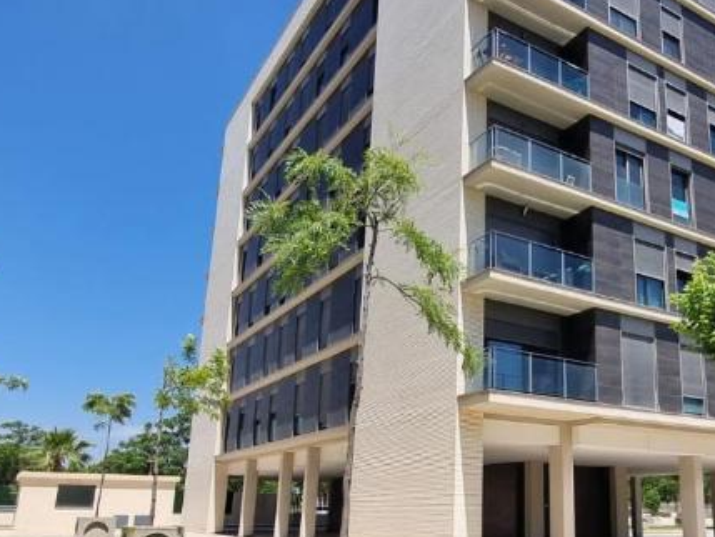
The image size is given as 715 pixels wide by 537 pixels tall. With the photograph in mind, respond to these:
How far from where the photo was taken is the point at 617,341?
62.0 feet

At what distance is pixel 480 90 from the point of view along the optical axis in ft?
66.9

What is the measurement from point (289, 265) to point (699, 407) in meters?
15.2

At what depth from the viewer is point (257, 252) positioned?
121 feet

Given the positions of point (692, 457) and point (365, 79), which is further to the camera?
point (365, 79)

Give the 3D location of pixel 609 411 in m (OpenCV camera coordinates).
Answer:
(6.69, 3.77, 17.80)

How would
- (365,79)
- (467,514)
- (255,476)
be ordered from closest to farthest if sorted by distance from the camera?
(467,514) < (365,79) < (255,476)

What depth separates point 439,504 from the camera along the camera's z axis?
17.6 metres

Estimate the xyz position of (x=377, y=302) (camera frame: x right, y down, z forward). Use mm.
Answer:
(787, 1114, 22248)

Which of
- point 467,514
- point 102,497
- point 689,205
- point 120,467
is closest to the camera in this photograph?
point 467,514

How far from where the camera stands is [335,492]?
36382 millimetres

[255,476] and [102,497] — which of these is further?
[102,497]

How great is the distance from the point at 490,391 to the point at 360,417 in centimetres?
678

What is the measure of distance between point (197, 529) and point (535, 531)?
20.5m

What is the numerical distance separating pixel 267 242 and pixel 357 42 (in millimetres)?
20483

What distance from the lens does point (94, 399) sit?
39144mm

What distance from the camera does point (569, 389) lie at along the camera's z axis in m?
17.8

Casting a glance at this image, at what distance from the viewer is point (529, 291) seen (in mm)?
18368

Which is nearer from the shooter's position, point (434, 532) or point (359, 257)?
point (434, 532)

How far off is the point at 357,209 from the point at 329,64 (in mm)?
22816

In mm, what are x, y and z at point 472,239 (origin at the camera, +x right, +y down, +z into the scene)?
(3169, -731, 18887)

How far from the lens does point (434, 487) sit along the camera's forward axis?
17857 mm

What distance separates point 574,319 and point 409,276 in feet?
16.3
